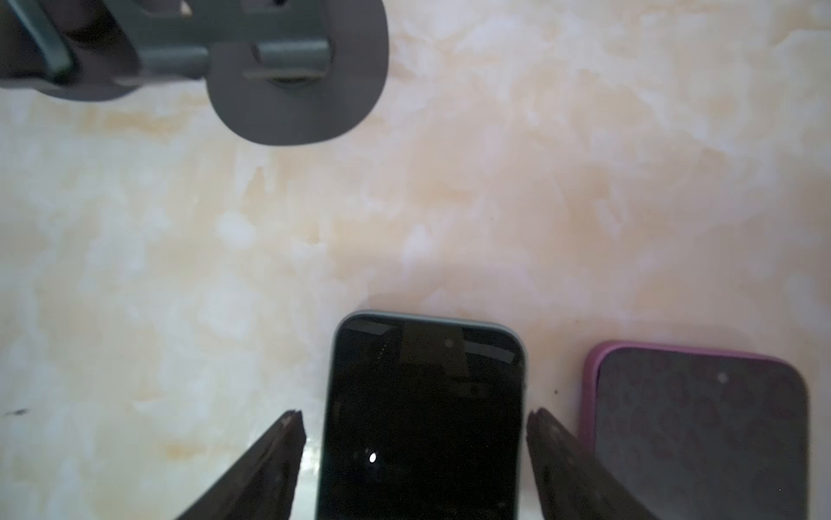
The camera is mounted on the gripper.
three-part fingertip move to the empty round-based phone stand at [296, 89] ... 4.9 centimetres left, 9.3 centimetres up, 8.3 centimetres forward
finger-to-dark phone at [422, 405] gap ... 1.2 centimetres
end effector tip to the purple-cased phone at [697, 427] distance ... 9.8 centimetres
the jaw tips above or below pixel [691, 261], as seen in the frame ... below
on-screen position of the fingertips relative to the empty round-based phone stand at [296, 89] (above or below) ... below
